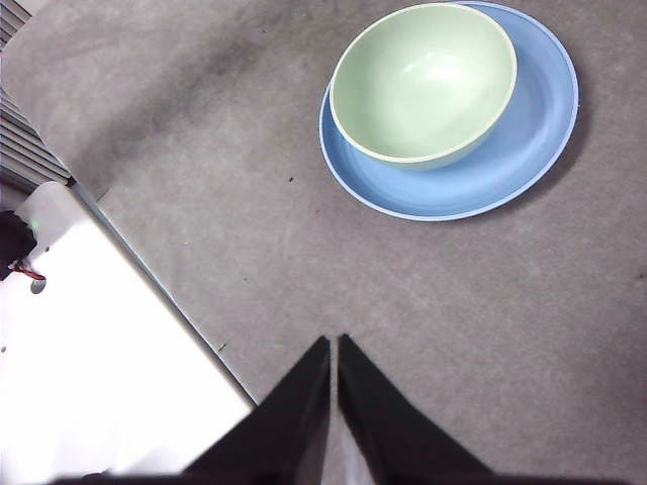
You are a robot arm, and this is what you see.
What's the camera depth reading for the white panel at (92, 365)?
[a] 633 millimetres [b] 415 millimetres
b
Need the closer of the surface at (525, 402) and the surface at (449, 87) to the camera.
[a] the surface at (525, 402) [b] the surface at (449, 87)
a
Tell me how far it is between the surface at (449, 87) and the surface at (210, 28).
[a] 624 millimetres [b] 130 millimetres [c] 285 millimetres
c
